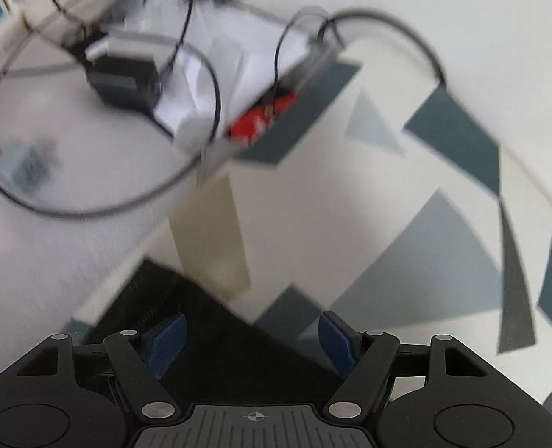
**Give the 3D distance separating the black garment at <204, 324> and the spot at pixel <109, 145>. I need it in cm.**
Approximately 15.3 cm.

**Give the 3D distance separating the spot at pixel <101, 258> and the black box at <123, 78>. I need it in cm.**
Approximately 14.8 cm.

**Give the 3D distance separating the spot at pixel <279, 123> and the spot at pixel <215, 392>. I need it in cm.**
Approximately 19.7 cm.

